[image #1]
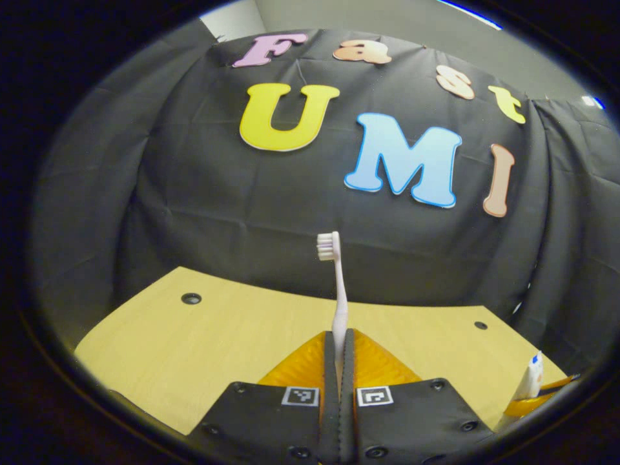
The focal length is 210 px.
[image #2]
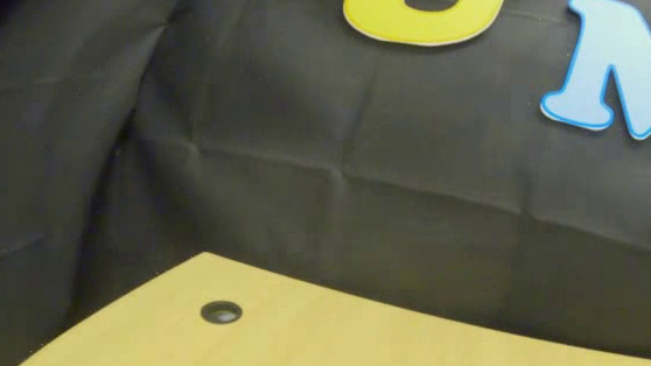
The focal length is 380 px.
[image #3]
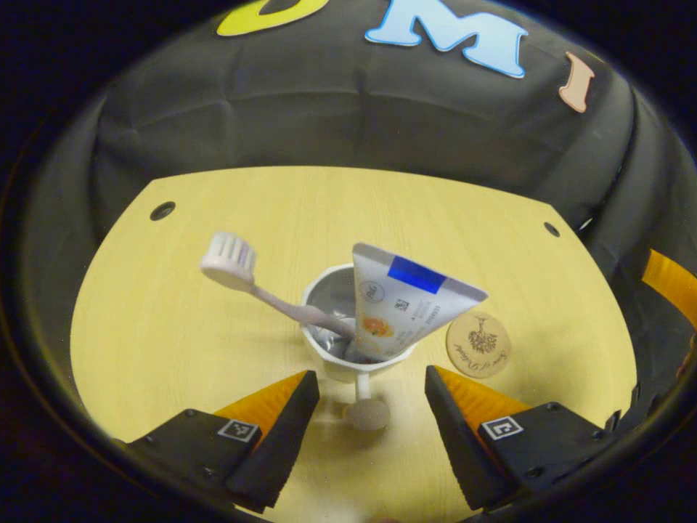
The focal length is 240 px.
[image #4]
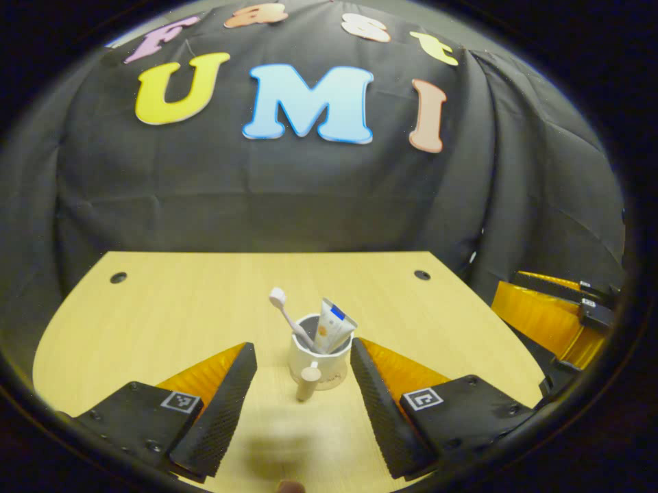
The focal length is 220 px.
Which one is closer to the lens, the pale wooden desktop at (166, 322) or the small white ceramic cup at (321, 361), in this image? It looks like the small white ceramic cup is nearer.
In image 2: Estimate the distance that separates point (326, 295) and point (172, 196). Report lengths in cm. It's about 46.2 cm.
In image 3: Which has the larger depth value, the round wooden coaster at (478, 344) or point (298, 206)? Point (298, 206).
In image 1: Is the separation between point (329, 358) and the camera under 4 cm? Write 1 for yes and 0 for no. 0
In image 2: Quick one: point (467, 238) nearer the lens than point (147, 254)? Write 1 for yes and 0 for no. 1
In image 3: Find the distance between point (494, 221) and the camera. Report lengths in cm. That's 42.3 cm.
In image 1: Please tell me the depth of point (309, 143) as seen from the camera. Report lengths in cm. Looks like 63.0 cm.
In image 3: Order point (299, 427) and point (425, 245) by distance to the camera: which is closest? Should be point (299, 427).
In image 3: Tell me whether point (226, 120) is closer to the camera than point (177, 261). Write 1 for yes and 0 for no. 0
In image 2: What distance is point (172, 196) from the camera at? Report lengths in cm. About 82.1 cm from the camera.
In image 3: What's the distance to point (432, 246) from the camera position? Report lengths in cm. Roughly 34.9 cm from the viewpoint.
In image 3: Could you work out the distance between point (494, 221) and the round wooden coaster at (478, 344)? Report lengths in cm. About 32.6 cm, straight-line.
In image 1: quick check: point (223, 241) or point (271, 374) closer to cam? Point (271, 374) is closer.
